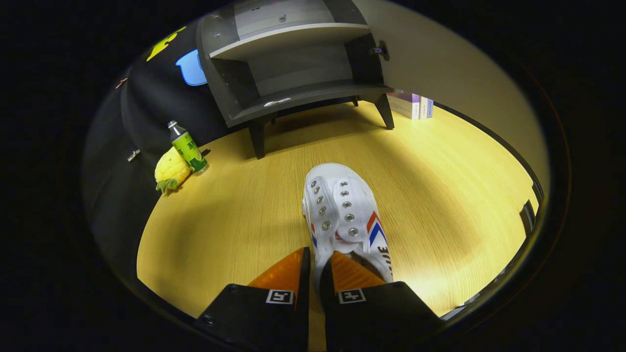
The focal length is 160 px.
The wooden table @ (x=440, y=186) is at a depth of 20.4 centimetres.
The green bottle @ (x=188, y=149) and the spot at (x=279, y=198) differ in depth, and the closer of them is the spot at (x=279, y=198).
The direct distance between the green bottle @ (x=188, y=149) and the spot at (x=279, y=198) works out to 31.8 centimetres.
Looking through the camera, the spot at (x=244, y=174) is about 31.8 centimetres away.
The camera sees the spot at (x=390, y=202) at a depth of 20.6 centimetres.
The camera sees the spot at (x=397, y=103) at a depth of 39.8 centimetres.
